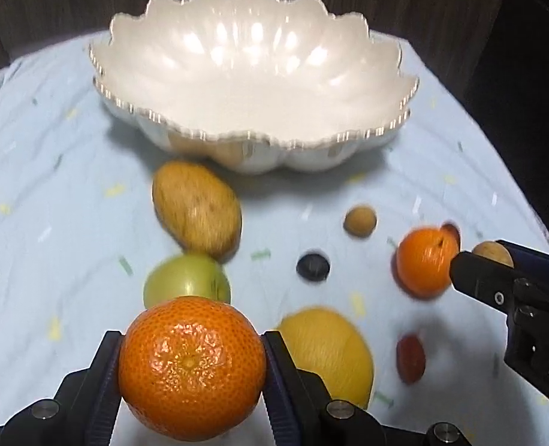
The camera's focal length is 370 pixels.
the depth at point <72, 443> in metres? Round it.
0.06
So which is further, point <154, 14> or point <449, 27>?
point <449, 27>
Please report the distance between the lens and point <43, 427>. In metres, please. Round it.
0.05
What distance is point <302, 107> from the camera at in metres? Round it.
0.33
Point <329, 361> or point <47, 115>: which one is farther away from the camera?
point <47, 115>
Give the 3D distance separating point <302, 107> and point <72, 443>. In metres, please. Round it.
0.32
